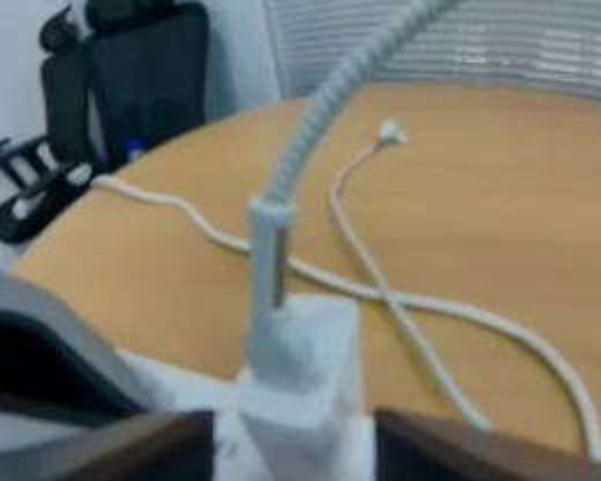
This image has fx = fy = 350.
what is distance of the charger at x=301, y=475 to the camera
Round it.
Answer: 10 cm
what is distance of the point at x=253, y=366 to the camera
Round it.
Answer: 9 cm
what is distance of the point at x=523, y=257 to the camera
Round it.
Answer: 24 cm
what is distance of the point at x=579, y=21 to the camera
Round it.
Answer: 50 cm
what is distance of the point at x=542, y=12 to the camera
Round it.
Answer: 53 cm
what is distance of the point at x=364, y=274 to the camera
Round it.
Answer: 25 cm
